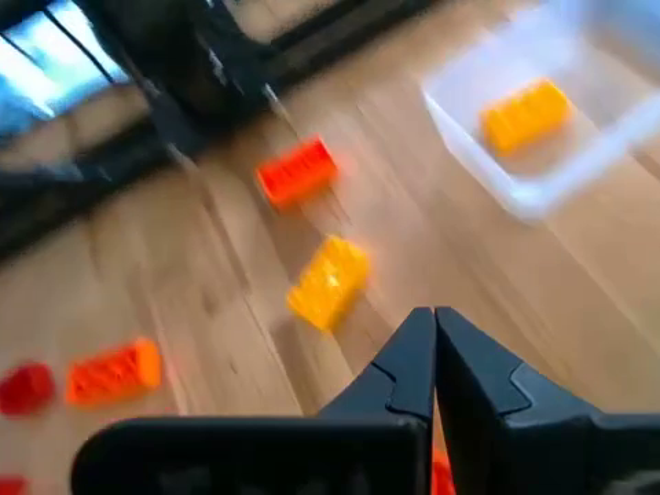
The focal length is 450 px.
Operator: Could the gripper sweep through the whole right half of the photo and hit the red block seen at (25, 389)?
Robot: No
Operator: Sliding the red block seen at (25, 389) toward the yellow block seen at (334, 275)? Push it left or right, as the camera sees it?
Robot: Right
